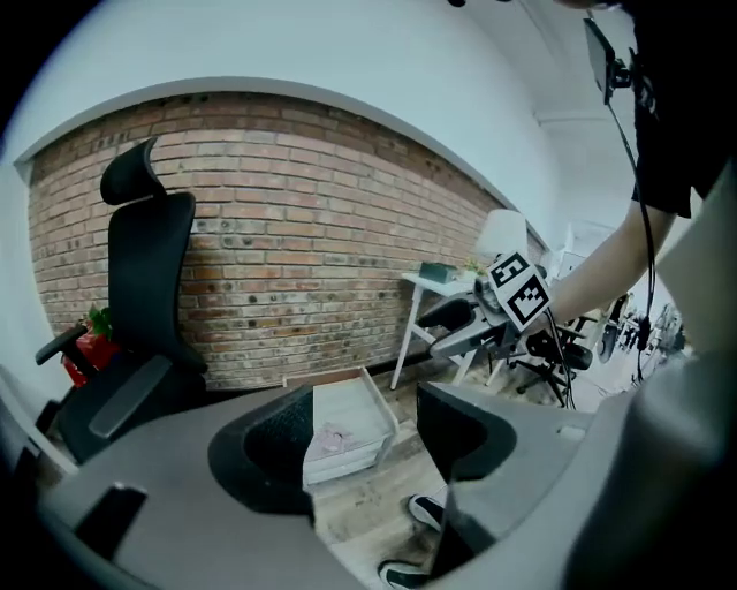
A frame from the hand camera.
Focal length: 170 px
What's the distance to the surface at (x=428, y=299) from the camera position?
Around 119.6 centimeters.

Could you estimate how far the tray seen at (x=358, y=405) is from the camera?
59.4 centimeters from the camera.

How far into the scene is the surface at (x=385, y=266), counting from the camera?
The camera is 92.7 centimeters from the surface at (x=385, y=266).

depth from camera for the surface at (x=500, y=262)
23.0 centimeters or so.

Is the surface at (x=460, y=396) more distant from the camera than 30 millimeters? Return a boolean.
true

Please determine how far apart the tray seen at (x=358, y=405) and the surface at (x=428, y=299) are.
85.6 centimeters

